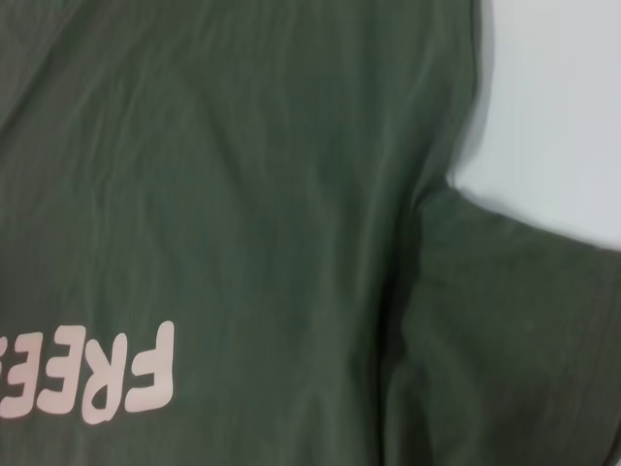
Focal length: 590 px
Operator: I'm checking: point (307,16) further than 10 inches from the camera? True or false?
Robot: true
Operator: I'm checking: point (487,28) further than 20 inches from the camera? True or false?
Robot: false
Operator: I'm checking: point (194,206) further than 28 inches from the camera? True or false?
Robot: false
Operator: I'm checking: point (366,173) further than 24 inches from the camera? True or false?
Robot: false
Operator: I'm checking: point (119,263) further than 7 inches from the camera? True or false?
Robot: true
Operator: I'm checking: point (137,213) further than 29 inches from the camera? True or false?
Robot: false
